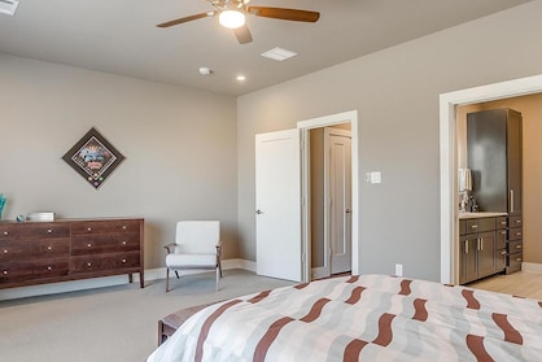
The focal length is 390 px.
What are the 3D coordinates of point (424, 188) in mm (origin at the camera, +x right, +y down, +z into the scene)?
(1584, 85, 3929)

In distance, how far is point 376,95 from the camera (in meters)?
4.41

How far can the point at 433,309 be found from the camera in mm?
1718

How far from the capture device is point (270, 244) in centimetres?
557

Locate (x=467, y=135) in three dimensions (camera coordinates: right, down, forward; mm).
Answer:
(3012, -687, 5863)

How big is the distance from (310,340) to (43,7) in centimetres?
354

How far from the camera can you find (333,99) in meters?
4.88

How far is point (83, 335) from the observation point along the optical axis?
3.27m

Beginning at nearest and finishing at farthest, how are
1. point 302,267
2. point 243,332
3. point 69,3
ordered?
point 243,332 → point 69,3 → point 302,267

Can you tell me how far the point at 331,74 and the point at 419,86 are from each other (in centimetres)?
124

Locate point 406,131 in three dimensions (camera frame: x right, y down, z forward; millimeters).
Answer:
(1454, -521, 4116)

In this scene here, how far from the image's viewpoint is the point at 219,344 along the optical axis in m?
1.50

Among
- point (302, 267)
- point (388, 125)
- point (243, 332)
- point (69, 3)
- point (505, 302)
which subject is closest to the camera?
point (243, 332)

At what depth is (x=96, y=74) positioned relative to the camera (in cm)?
513

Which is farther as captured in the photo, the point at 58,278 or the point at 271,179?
the point at 271,179

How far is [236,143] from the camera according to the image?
6386 mm

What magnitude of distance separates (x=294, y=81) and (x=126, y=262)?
10.7 ft

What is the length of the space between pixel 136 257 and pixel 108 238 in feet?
1.41

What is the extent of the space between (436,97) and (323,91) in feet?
5.03

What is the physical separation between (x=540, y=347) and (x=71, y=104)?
5.22 meters

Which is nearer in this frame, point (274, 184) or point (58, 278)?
point (58, 278)

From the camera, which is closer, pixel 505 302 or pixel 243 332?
pixel 243 332

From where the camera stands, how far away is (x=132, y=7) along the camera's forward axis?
3355mm
